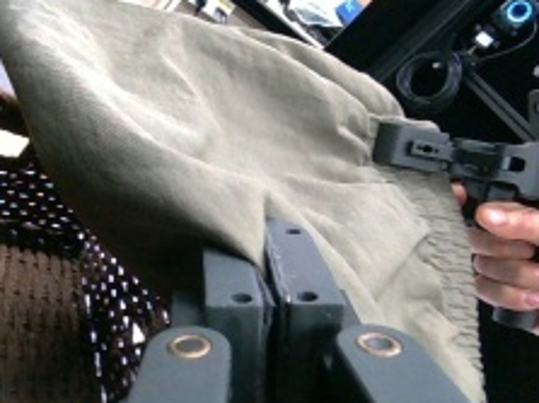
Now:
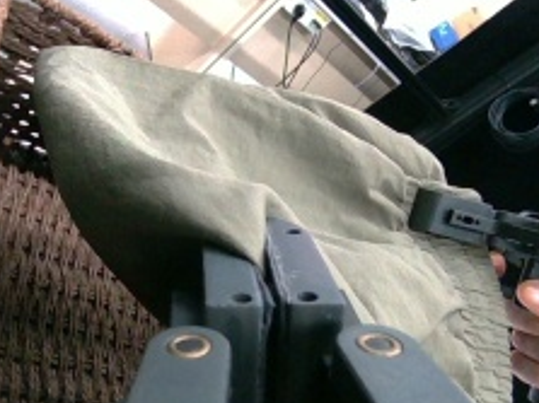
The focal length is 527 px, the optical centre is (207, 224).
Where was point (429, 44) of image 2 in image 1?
[336, 20]
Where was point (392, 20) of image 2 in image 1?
[298, 0]
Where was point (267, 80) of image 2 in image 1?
hidden
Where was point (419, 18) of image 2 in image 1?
out of view
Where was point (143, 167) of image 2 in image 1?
moved
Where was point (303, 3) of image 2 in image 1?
out of view
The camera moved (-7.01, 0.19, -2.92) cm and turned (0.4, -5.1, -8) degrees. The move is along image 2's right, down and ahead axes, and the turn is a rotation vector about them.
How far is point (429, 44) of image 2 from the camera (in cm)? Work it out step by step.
Match in image 1: (336, 20)
Lens distortion: small
With the camera's turn undone = (336, 20) rotated by (-0.4, 5.1, 8) degrees = (414, 42)
Shift in x = 414 - 429 = -15 px
Pixels from centre = 414 - 207 = 207 px
Depth = (focal length * move right - pixels from centre * move ahead) / shift = (527 * (-7.01) - 207 * (-2.92)) / (-15) = (-3694.27 - (-604.44)) / (-15) = -3089.83 / (-15) = 206.0 cm
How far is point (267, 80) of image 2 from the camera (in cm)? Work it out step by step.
Match in image 1: hidden, so can't triangulate
Estimated depth: about 192.8 cm
